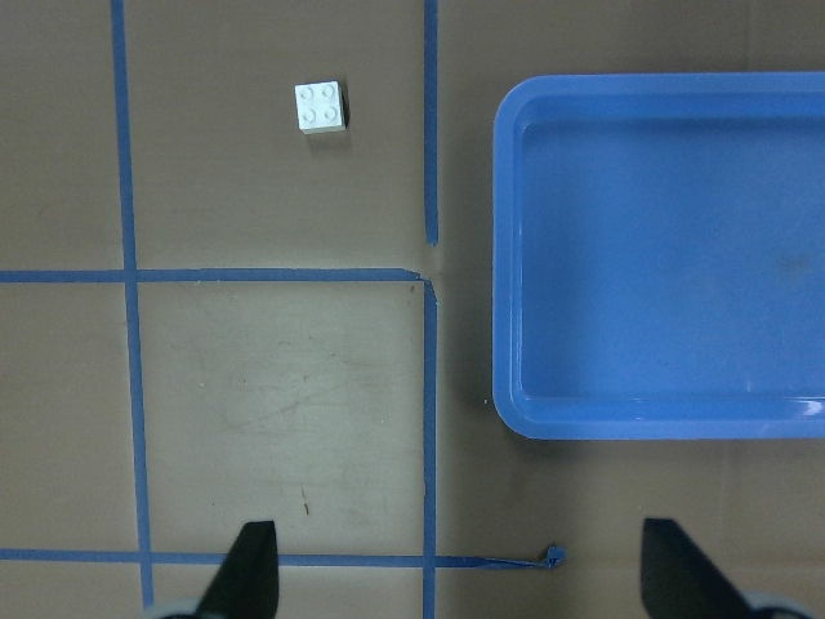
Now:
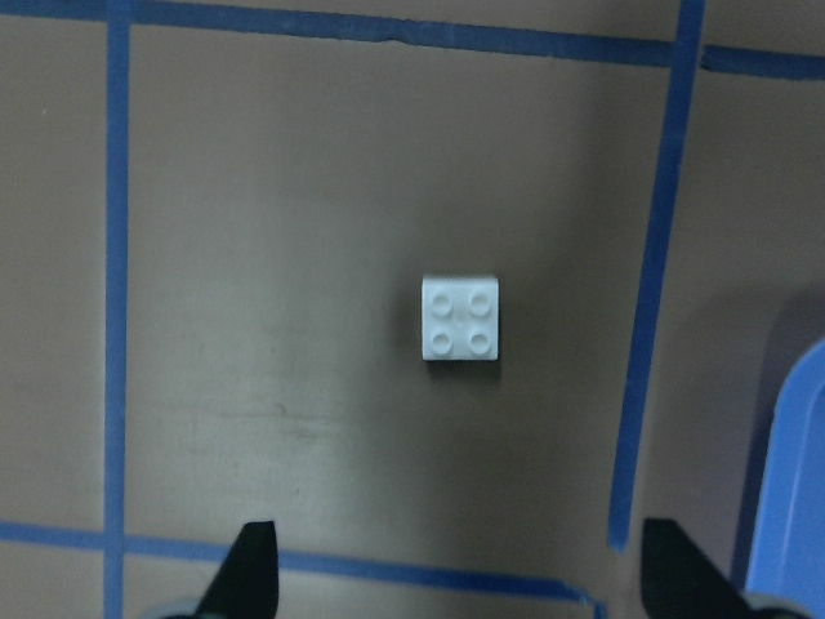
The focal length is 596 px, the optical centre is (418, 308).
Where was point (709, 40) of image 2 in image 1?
out of view
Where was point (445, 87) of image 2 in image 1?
out of view
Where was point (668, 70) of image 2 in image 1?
out of view
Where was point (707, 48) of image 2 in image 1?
out of view
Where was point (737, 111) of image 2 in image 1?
out of view
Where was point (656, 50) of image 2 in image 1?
out of view
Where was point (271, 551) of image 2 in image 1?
on the gripper
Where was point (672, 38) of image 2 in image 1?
out of view
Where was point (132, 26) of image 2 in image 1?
out of view
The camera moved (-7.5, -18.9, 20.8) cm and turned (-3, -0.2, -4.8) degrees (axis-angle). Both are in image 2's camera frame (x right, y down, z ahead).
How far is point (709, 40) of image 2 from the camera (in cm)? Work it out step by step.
In image 1: out of view, so can't triangulate
Estimated depth ~ 24.5 cm
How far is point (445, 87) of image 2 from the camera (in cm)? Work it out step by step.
In image 1: out of view, so can't triangulate
Estimated depth ~ 25.2 cm
